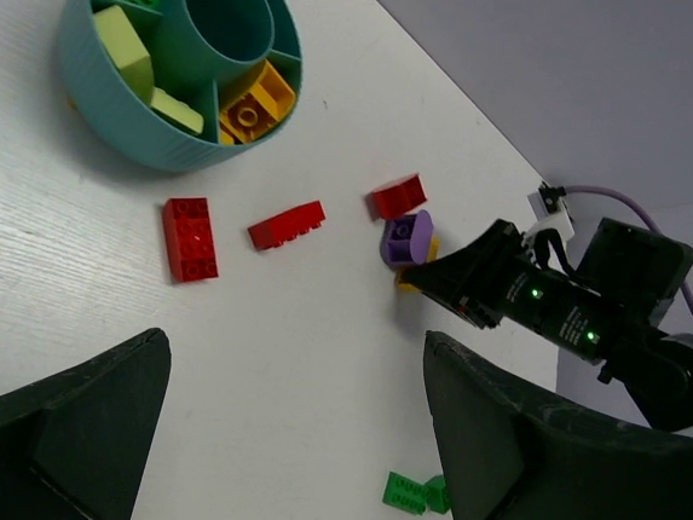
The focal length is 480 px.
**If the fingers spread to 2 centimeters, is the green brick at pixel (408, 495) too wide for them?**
yes

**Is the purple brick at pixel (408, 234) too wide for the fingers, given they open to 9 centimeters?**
no

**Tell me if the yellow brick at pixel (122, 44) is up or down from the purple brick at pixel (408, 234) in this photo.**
up

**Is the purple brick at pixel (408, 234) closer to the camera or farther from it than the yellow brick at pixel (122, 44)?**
farther

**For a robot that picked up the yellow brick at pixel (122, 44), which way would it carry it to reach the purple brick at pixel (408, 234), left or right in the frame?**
right

